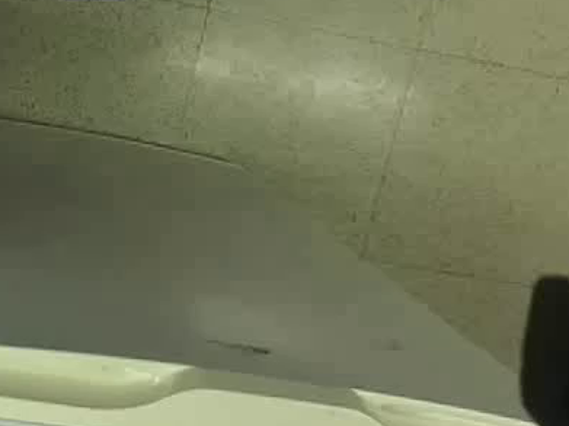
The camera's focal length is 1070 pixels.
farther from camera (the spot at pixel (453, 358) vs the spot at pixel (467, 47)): the spot at pixel (467, 47)
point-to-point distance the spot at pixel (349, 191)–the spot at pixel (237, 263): 2.2 ft
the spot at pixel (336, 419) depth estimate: 2.2 ft
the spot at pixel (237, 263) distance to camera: 3.1 ft
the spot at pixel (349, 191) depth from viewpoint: 5.3 ft
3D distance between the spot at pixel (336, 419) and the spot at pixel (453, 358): 0.6 ft
